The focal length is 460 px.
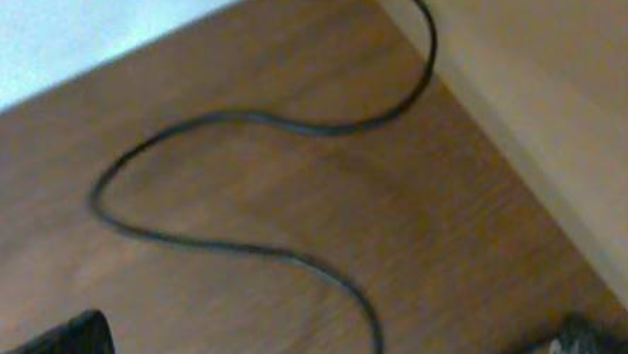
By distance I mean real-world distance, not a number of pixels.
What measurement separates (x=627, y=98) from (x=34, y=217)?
0.34 m

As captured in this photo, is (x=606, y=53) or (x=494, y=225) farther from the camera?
(x=494, y=225)

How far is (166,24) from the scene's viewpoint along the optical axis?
0.34 meters

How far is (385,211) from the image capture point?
0.959ft

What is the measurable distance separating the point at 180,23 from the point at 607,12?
0.28m

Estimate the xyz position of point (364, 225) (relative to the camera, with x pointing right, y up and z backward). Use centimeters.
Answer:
(3.2, -3.1, -28.9)

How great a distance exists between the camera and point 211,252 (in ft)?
0.94

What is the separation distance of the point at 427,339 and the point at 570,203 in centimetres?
12.3

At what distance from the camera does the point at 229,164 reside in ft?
1.01

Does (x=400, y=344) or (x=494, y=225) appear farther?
(x=494, y=225)

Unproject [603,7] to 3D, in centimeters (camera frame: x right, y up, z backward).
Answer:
(13.0, 7.6, -19.7)

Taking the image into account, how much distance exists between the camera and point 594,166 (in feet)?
0.81

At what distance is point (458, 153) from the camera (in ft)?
1.00

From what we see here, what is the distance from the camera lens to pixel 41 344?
7.8cm

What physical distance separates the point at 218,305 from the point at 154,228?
0.06 meters

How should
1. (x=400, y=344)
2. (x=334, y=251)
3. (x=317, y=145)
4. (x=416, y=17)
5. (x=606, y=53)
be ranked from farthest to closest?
(x=416, y=17), (x=317, y=145), (x=334, y=251), (x=400, y=344), (x=606, y=53)

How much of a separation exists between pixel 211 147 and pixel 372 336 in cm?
15.9

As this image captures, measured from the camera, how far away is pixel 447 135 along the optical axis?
1.018 ft

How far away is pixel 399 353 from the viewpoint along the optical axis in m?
0.26

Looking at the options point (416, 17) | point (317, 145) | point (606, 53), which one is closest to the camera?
point (606, 53)

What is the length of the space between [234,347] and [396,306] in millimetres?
97

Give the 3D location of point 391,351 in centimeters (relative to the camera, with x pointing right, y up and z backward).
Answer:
(4.4, -10.0, -26.2)

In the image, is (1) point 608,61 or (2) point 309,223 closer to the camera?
(1) point 608,61
